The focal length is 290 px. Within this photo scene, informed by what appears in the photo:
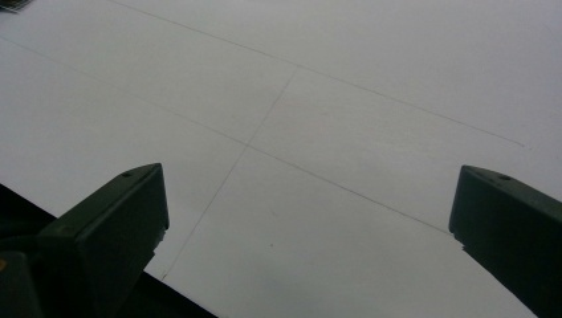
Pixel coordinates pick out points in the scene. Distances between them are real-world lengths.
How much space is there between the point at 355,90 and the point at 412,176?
0.284 ft

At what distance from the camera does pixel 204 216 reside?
19.7 cm

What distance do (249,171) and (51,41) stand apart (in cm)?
24.7

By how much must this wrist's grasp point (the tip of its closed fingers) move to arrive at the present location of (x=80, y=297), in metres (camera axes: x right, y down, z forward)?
(-0.049, 0.021, -0.055)

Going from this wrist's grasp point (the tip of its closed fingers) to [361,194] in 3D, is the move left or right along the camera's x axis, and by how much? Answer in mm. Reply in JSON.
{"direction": "right", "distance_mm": 48}

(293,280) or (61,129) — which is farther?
(61,129)

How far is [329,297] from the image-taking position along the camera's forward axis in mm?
172

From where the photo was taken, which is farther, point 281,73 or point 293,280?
point 281,73

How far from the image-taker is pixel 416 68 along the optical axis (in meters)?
0.26

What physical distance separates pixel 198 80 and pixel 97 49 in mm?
111

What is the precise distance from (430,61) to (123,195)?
27.4 cm

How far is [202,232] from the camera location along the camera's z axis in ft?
0.63

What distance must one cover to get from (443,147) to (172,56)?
24.6cm

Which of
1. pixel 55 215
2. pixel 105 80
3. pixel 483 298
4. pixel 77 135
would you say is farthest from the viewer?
pixel 105 80

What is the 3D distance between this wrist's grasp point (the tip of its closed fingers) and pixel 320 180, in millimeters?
97

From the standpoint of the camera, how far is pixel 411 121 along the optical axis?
0.755ft

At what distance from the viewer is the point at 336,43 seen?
0.27 meters

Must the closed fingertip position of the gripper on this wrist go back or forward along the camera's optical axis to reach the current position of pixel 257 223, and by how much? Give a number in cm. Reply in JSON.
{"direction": "forward", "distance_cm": 8.2}

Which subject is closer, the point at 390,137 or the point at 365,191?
the point at 365,191

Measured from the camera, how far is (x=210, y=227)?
0.635ft

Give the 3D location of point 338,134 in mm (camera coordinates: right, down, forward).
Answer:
(45, -19, 225)

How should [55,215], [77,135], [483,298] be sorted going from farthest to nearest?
1. [77,135]
2. [55,215]
3. [483,298]

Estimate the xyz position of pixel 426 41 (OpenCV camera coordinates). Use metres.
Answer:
(0.138, -0.111, 0.271)

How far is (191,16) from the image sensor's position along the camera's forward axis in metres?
0.29

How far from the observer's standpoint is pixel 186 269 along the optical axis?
18.1 cm

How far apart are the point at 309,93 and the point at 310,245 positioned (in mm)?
126

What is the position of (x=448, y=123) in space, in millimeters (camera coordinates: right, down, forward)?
(134, -28, 228)
